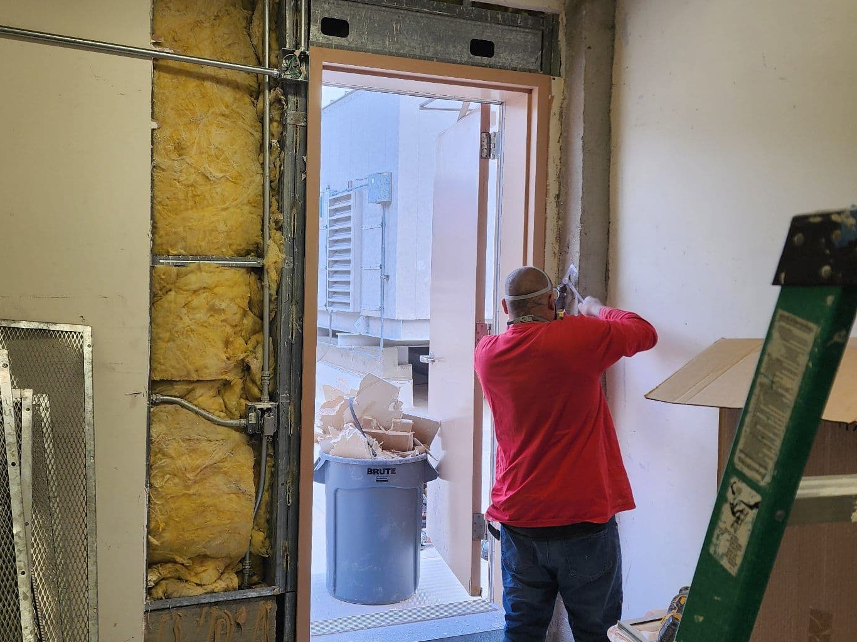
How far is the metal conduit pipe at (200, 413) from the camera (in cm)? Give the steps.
Edges: (149, 396), (247, 426)
Real span ≈ 34.0 cm
Span in the image = √((247 − 149)² + (426 − 396)²) = 102 px
Focal length ≈ 740 px
Depth = focal length × real span ÷ span in the image = 740 × 34.0 ÷ 102 = 246.7 cm
